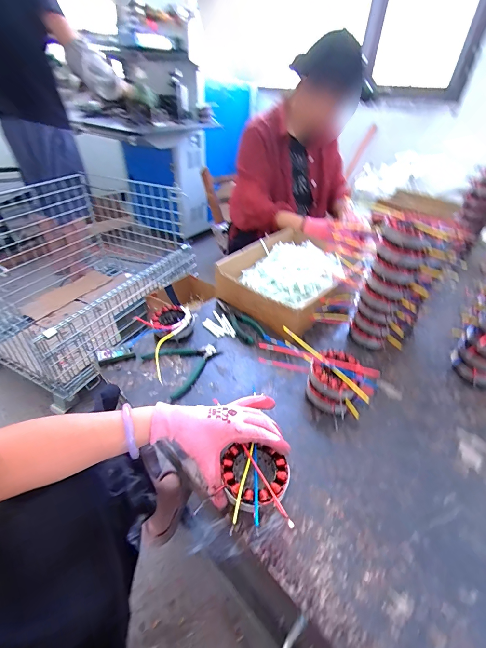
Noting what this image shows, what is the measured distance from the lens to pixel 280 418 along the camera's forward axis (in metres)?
0.508

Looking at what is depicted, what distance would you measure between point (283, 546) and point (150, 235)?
1464 mm

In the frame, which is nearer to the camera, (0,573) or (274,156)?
(0,573)

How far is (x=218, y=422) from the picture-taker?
389 mm

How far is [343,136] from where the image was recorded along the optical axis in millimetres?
1761

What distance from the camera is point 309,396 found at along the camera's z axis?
526 millimetres

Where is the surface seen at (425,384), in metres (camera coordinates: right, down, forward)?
(0.343, 0.113, 0.570)

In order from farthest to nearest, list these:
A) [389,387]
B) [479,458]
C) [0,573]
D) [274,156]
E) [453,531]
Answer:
[274,156] → [389,387] → [479,458] → [453,531] → [0,573]

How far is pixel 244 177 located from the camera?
3.506ft

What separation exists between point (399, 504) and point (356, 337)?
0.329m

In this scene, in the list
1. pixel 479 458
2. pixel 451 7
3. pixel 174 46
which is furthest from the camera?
pixel 174 46

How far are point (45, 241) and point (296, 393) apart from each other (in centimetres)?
153.9

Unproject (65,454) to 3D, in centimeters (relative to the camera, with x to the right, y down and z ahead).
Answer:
(-21.1, 15.6, 36.2)

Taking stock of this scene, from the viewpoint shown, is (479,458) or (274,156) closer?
(479,458)

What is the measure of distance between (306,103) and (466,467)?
3.598 ft

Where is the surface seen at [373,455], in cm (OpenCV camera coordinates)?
(19.5, 19.5, 45.2)

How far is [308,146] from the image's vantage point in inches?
42.04

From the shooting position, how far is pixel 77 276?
1.645 m

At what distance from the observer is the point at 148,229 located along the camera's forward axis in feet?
4.923

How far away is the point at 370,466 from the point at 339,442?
52 mm

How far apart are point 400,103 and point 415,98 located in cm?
6.9

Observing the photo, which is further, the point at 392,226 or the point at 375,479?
the point at 392,226

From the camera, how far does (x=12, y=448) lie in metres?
0.340
